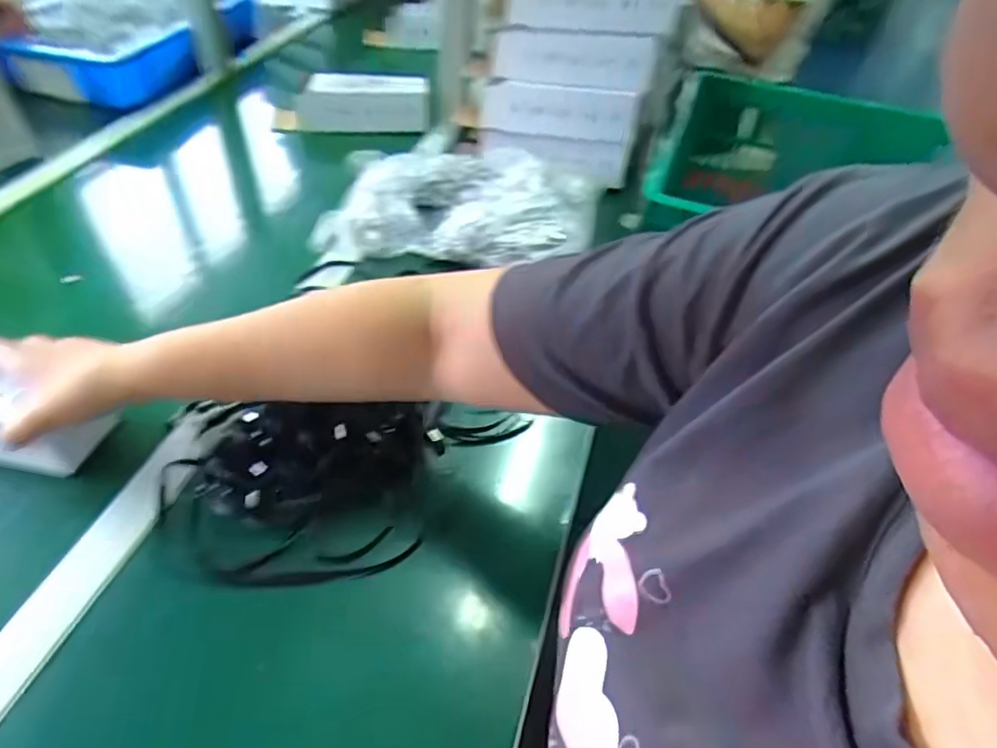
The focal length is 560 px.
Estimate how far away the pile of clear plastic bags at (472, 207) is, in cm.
67.2
